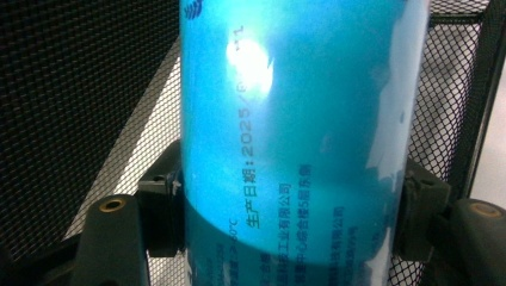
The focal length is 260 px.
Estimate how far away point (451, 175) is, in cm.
13.9
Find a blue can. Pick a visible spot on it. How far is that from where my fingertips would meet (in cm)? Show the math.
Where the fingertips would meet: at (273, 157), depth ≈ 11.2 cm
Blue can: at (298, 136), depth ≈ 5.3 cm
Forward = object depth − fingertip depth = 5.3 − 11.2 = -5.9 cm
Right of the fingertips ≈ 0.1 cm
Down from the fingertips ≈ -0.8 cm
Total distance = √(forward² + right² + down²) = √((-5.9)² + 0.1² + (-0.8)²) = 6.0 cm
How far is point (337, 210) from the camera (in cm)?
5.7
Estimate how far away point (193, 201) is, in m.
0.07
